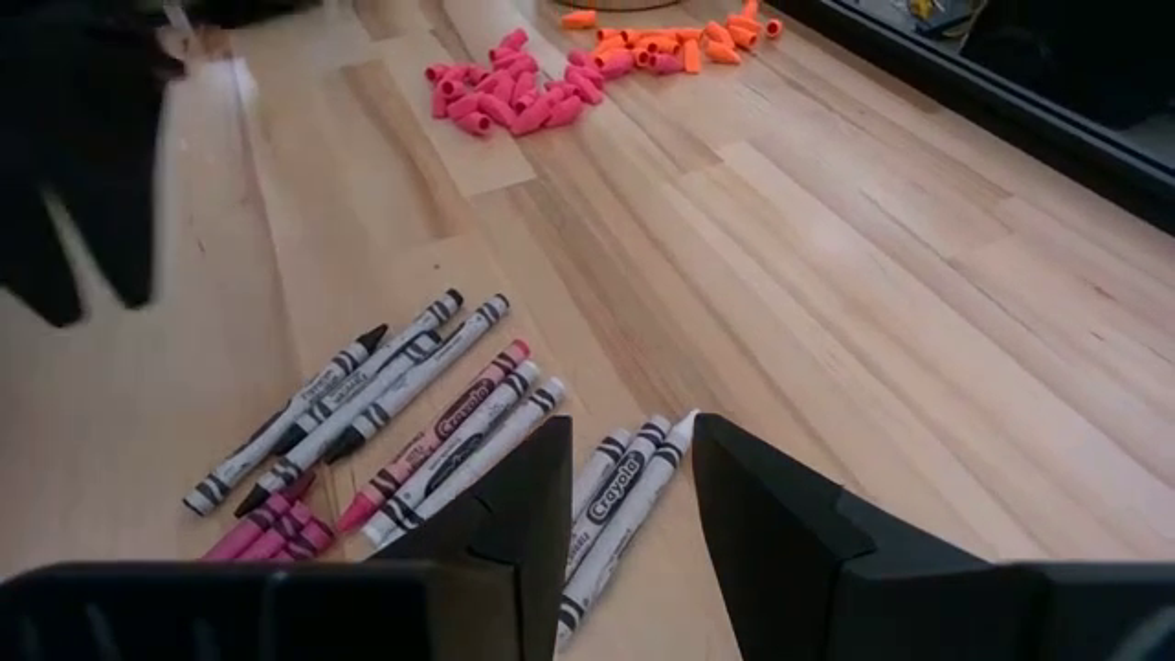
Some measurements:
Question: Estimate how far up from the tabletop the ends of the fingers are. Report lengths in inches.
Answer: 3.5 in

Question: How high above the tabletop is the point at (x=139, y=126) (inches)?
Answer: 3.4 in

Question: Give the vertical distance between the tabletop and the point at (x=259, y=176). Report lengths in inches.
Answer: 0.0 in

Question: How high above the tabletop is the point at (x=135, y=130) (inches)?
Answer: 3.4 in

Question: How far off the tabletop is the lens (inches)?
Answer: 7.3 in

